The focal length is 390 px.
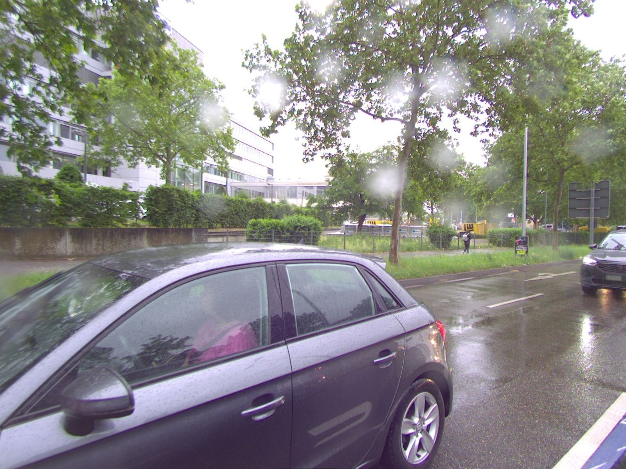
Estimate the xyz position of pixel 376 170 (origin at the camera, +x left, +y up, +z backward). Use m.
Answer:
(-5.57, 5.36, -33.80)

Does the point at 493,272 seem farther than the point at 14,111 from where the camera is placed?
Yes

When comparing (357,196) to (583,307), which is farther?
(357,196)

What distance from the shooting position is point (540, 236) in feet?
138

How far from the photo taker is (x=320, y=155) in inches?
580

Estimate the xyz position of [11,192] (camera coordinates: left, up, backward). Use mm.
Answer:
(10740, 1455, -14075)

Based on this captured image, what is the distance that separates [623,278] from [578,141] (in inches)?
637

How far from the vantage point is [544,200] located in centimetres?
5053

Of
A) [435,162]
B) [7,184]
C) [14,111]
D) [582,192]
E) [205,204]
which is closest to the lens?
[14,111]

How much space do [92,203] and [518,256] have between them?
18908mm

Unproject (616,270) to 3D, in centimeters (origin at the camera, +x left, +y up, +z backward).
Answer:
(-700, -80, -880)

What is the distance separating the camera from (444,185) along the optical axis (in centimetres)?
1749

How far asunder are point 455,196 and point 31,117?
5091 centimetres

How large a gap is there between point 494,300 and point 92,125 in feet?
32.0

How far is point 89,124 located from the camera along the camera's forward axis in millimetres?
8875

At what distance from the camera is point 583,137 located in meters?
21.6

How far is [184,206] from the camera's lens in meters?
18.8

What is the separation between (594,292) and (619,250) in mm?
1138

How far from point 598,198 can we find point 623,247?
904 inches

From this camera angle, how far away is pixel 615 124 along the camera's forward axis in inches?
792

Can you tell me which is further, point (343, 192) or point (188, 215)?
point (343, 192)

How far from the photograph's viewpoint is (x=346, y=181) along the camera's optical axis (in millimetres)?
33293

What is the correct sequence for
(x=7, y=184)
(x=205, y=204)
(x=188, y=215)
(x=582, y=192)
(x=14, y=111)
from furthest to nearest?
(x=582, y=192) → (x=205, y=204) → (x=188, y=215) → (x=7, y=184) → (x=14, y=111)
